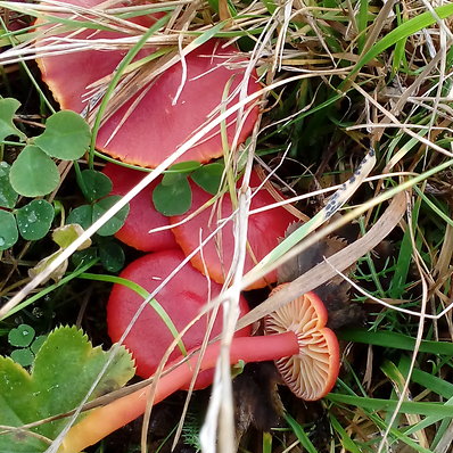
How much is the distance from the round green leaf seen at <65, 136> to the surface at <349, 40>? I'd say 7.1 cm.
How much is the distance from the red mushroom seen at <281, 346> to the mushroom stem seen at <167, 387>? I'd say 3.2 cm.
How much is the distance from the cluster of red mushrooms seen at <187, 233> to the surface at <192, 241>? I'd say 0.2 cm.
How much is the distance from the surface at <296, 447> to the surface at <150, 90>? I'd say 9.1 cm.
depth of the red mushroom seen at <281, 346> Estimated at 21.0 cm.
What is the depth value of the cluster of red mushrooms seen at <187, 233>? It's 21.4 cm away.
